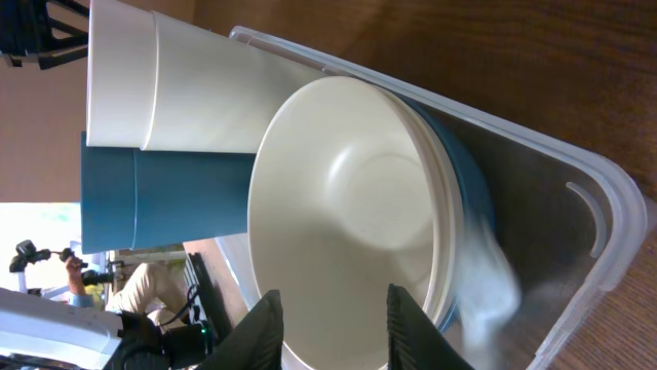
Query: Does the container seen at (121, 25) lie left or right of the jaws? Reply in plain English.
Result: Left, no doubt.
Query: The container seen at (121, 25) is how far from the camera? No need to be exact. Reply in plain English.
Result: Somewhere near 18cm.
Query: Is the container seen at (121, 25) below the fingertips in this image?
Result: No.
